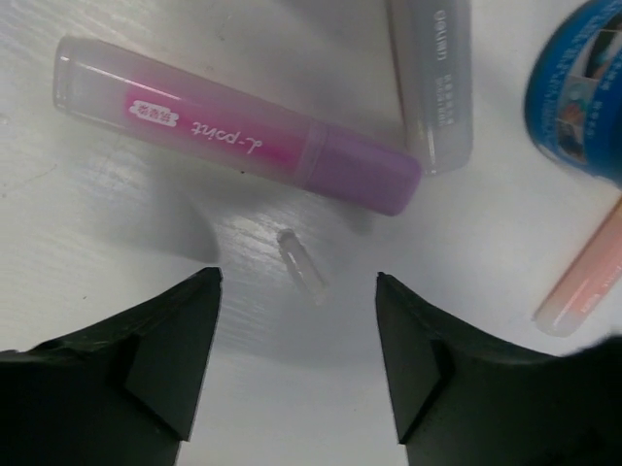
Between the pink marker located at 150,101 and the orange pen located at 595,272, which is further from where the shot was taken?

orange pen

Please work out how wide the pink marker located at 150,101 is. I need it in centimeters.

2.3

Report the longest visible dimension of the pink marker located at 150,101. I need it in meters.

0.117

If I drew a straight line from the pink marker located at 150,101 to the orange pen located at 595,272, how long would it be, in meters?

0.216

